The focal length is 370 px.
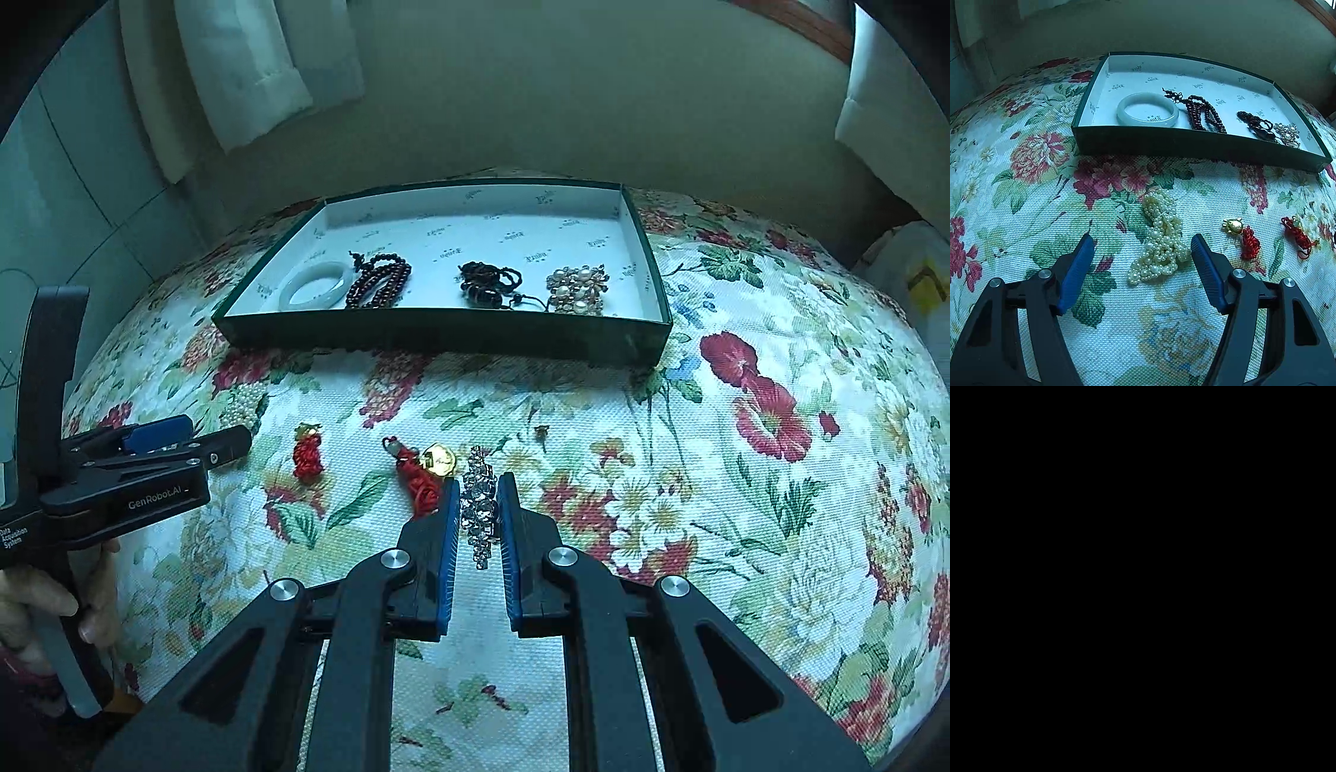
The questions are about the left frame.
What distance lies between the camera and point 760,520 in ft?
0.439

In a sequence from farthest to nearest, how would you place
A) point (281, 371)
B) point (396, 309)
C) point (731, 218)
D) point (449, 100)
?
point (449, 100)
point (731, 218)
point (281, 371)
point (396, 309)

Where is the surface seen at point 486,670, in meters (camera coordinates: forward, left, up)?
(0.117, -0.003, -0.110)

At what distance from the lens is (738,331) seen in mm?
208

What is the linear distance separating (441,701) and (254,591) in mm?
108

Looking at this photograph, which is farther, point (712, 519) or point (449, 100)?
point (449, 100)

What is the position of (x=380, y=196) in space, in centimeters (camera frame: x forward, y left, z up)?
(34.2, 10.7, 21.9)

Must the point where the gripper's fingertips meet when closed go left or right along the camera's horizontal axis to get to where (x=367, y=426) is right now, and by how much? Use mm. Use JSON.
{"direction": "left", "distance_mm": 64}

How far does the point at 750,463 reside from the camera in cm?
15.3

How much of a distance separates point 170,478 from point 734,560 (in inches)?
9.84

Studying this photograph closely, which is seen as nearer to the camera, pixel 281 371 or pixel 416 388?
pixel 416 388

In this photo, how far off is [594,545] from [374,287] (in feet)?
0.788

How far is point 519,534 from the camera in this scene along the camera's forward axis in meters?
0.084

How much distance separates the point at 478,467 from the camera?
0.131 metres

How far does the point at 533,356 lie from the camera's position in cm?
21.2

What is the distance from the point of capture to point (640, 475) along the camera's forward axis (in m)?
0.161

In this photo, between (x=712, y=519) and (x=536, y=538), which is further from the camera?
(x=712, y=519)

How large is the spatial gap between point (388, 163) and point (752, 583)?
66.3cm

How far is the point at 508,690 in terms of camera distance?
0.110 meters

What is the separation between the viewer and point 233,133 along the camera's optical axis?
0.288 meters

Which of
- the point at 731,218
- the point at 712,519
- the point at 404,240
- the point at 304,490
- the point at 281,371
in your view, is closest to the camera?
the point at 712,519

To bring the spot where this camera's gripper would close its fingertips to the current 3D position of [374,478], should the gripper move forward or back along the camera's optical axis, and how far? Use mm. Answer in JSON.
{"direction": "forward", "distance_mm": 47}

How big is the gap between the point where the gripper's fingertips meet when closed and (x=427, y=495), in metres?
0.036

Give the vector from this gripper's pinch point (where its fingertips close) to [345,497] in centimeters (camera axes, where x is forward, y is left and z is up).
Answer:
(4.2, 6.9, -1.4)

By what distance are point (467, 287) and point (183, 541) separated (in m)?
0.260

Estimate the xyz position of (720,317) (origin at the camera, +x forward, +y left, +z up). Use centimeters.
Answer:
(21.8, -17.5, 5.8)

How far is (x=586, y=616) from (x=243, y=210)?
870mm
